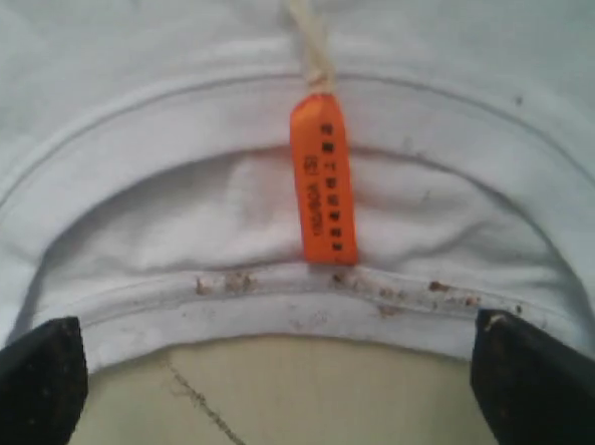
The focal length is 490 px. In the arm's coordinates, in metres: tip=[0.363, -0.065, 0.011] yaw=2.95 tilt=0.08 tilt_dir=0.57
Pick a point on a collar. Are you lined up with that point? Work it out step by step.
Collar: pixel (254, 291)
Going straight down, the gripper lands at: (282, 294)
Gap right in the image ≈ -0.008 m
Gap up in the image ≈ 0.000 m
Image right, in the arm's axes = (cos(yaw), sin(yaw)) = (cos(2.95), sin(2.95)) = (-0.982, 0.190)
Image up, in the arm's axes = (-sin(yaw), cos(yaw)) = (-0.190, -0.982)
Move = gap right × image right + gap up × image up = -0.008 × (-0.982, 0.190) + 0.000 × (-0.190, -0.982) = (0.008, -0.002) m
Goal = tip + move = (0.363, -0.065) + (0.008, -0.002) = (0.371, -0.067) m
Length of the move = √(0.008² + (-0.002)²) = 0.008 m
Lined up (within 0.02 m)? 0.008 < 0.02, so yes
